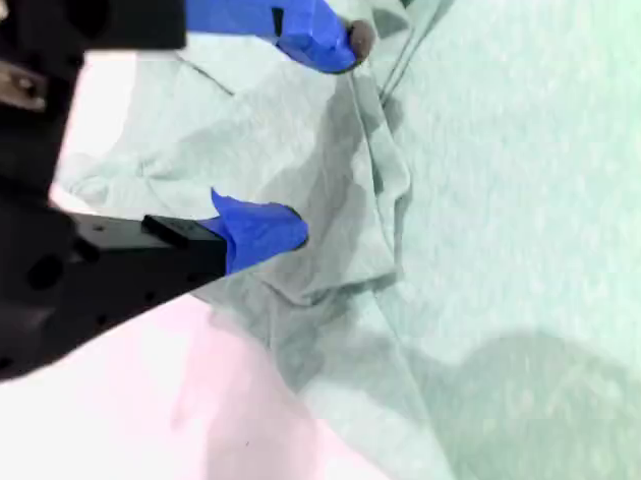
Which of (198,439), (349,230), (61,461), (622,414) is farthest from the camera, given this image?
(61,461)

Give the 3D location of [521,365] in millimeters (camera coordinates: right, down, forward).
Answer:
(58, 40, 125)

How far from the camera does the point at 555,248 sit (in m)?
0.123

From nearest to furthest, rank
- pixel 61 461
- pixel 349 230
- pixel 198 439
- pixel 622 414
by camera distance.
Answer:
pixel 622 414, pixel 349 230, pixel 198 439, pixel 61 461

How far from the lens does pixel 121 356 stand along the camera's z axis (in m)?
0.251

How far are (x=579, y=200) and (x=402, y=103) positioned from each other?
0.071 metres

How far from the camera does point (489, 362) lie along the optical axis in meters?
0.131

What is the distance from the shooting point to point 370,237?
15.2cm

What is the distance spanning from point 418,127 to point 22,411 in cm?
33.1

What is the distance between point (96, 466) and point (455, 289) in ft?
0.767

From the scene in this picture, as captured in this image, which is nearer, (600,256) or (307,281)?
(600,256)

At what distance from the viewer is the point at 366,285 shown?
0.161 meters

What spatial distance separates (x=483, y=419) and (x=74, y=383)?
24.6 centimetres

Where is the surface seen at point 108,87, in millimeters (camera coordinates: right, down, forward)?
(-135, -107, 291)

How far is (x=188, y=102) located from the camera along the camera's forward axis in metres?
0.240

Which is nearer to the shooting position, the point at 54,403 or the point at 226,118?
the point at 226,118

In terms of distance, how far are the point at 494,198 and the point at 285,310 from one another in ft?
0.297

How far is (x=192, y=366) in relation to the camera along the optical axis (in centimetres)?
21.3

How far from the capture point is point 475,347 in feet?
0.439

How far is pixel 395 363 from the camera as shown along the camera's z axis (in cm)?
14.7

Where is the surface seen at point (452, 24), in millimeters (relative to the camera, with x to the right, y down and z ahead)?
(45, -82, 149)

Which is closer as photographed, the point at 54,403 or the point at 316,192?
the point at 316,192

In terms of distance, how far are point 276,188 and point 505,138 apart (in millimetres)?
96
